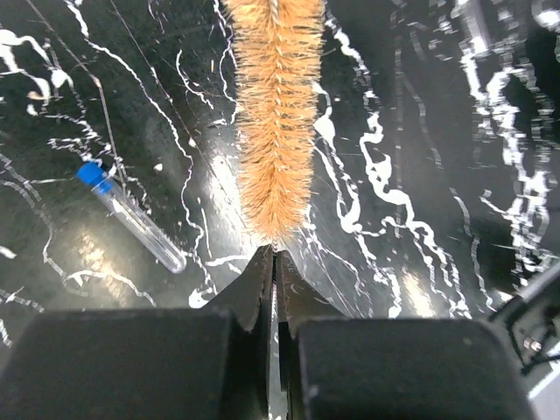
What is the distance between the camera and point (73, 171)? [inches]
8.1
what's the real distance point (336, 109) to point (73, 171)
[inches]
7.2
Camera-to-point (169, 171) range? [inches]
8.8
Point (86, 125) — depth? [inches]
8.0
